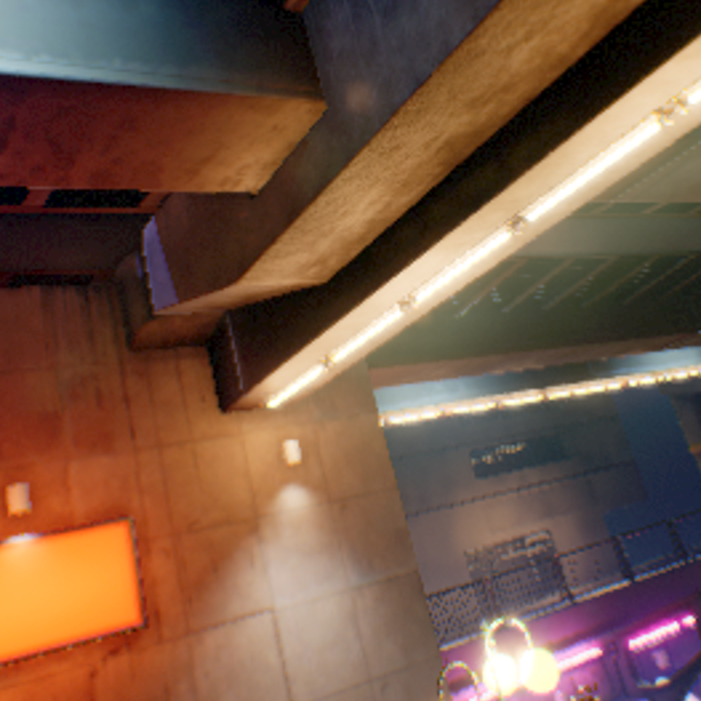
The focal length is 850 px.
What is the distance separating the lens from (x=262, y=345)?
14225 mm

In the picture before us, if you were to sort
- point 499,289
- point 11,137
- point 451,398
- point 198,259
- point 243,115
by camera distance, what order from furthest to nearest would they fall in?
point 451,398
point 499,289
point 198,259
point 243,115
point 11,137

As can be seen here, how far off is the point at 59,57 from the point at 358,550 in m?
10.9

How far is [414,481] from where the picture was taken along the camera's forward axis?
47.4 meters

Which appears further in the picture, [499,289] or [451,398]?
[451,398]

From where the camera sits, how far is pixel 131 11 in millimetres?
8342

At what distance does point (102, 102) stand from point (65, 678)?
29.1 feet

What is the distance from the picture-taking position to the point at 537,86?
8.21 meters

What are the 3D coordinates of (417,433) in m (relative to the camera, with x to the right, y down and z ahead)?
(3.80, 4.28, 48.53)

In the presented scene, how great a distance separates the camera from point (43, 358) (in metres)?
14.7

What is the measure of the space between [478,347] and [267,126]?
15.5 meters

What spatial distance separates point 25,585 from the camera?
1333 centimetres

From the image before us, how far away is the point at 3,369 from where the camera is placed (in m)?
14.3

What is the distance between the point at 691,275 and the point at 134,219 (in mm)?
18679

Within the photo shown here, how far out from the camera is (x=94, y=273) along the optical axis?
15859 mm

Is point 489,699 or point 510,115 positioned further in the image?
point 489,699

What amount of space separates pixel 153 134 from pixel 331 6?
2.38m

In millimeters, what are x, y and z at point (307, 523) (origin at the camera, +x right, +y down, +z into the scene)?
(-721, 2970, 15973)

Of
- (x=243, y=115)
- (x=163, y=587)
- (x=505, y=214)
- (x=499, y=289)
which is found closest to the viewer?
(x=243, y=115)

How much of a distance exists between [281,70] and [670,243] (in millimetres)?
18396

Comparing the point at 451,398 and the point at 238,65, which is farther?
the point at 451,398

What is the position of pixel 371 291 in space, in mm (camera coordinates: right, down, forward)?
(300, -834, 11336)

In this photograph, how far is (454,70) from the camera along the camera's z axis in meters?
7.57
